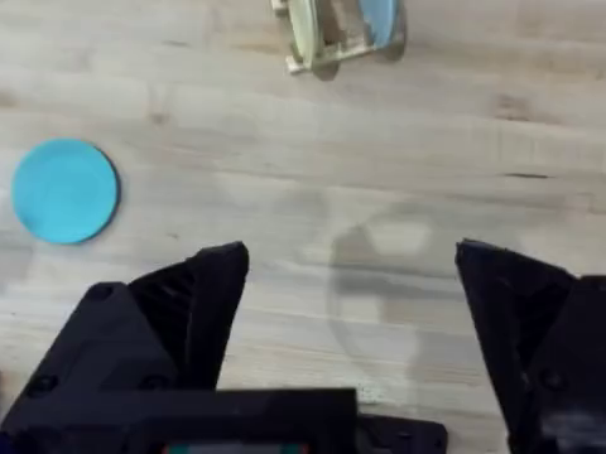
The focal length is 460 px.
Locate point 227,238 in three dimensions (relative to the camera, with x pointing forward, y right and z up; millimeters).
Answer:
(516, -81, -13)

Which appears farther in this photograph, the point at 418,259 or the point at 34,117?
the point at 34,117

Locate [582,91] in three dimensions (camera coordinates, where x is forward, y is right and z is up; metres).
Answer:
(0.466, 0.299, 0.146)

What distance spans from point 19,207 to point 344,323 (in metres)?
0.38

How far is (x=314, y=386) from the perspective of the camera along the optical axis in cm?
50.8

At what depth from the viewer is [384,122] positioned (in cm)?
49.3

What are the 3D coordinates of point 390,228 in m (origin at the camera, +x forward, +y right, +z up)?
(0.493, 0.095, -0.002)

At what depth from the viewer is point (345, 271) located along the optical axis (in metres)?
0.50

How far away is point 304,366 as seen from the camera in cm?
50.8

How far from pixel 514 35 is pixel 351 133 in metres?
0.20

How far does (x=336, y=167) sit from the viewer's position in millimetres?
500

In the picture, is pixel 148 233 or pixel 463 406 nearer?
pixel 463 406

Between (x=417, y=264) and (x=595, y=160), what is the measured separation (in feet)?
0.72

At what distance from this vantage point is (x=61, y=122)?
0.54 meters

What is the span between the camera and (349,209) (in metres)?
0.50

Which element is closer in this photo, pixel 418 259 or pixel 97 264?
pixel 418 259

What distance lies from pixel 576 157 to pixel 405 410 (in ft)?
1.08

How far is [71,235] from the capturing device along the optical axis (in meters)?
0.53

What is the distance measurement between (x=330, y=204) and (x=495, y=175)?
0.18 m

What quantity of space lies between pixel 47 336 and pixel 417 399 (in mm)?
413

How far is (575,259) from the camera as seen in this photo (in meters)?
0.47
